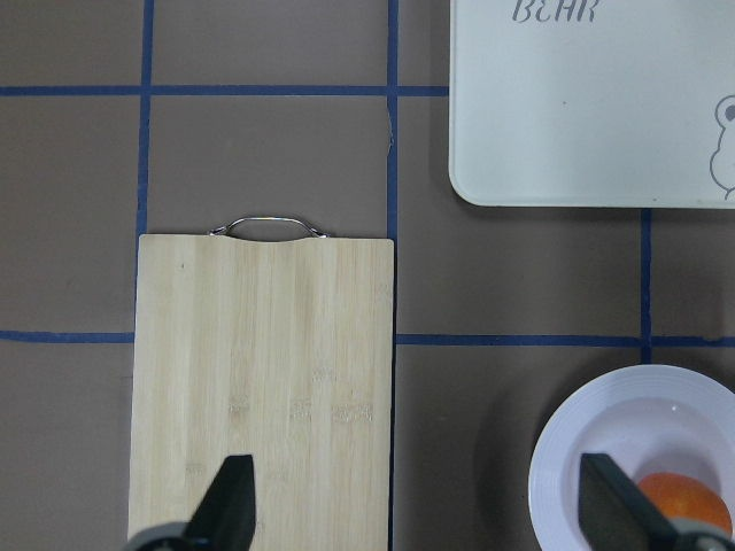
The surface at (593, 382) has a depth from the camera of 18 inches.
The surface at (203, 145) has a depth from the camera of 20 inches.
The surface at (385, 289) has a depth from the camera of 19 inches.
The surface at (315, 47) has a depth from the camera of 20 inches.
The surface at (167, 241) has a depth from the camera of 19 inches.
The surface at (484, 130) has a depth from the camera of 20 inches.
